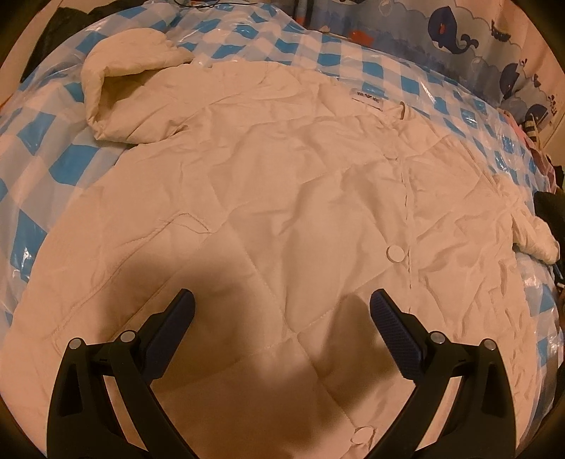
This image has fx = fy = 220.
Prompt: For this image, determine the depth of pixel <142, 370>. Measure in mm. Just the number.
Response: 53

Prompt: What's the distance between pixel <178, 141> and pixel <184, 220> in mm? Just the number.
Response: 92

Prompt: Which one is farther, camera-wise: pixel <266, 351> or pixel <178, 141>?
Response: pixel <178, 141>

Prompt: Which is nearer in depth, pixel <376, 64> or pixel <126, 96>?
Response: pixel <126, 96>

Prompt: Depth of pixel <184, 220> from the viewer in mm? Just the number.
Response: 139

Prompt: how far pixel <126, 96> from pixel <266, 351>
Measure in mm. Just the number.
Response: 308

